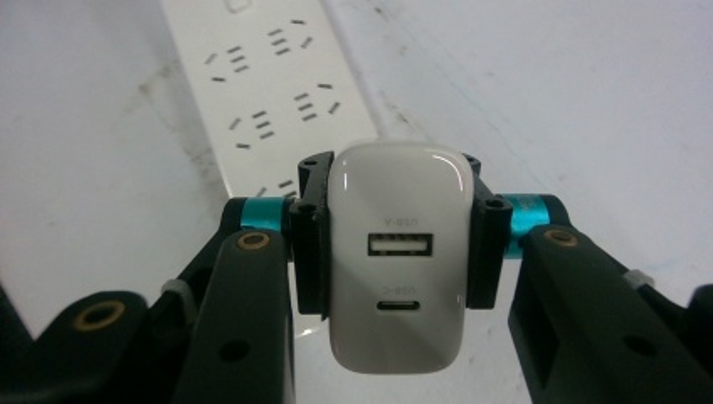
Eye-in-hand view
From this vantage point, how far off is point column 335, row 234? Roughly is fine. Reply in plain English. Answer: Somewhere near 9 cm.
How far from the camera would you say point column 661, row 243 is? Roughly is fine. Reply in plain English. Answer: 20 cm.
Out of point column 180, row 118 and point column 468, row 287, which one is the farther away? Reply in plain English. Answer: Looks like point column 180, row 118.
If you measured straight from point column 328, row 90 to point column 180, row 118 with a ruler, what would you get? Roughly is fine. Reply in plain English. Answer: Around 10 cm.
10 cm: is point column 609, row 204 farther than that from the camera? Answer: Yes.
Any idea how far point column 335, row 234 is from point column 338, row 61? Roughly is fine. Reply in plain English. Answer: 14 cm
